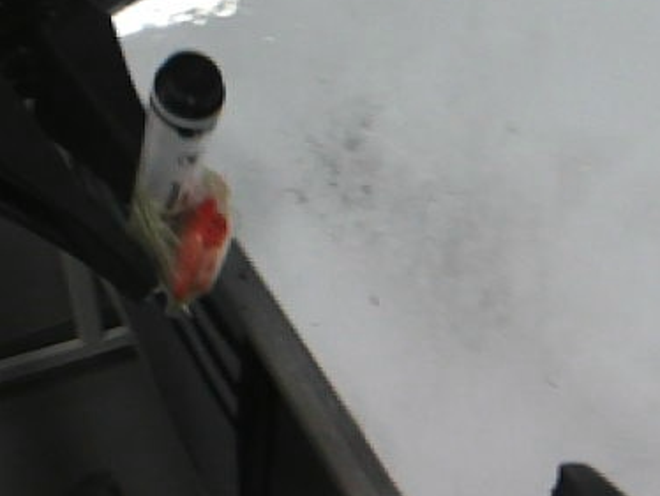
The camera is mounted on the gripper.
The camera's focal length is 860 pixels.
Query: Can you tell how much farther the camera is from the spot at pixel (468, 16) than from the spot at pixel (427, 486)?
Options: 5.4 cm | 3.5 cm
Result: 5.4 cm
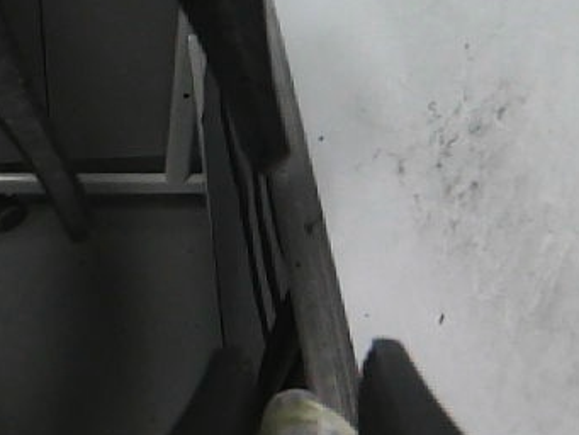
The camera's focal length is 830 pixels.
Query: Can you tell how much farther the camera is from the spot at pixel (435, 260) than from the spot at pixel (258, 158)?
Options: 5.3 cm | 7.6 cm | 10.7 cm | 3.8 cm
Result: 10.7 cm
